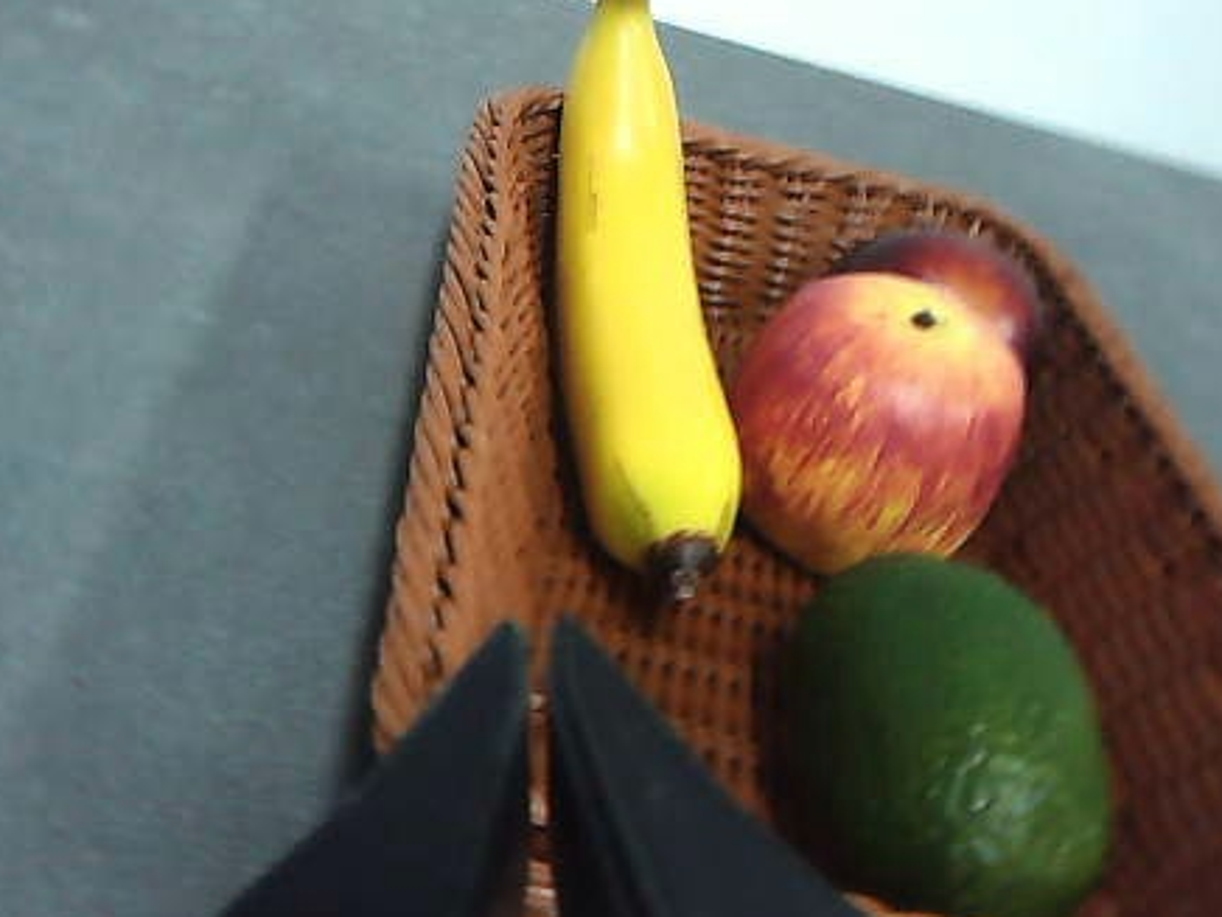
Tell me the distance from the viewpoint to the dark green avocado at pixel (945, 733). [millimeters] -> 223 mm
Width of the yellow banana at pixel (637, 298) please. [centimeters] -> 3.8 cm
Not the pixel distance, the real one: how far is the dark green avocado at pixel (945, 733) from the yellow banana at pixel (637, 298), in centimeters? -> 13.9 cm
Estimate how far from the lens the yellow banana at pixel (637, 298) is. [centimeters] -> 32.6 cm
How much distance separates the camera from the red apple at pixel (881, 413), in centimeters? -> 29.3 cm
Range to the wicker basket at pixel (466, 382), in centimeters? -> 26.3 cm
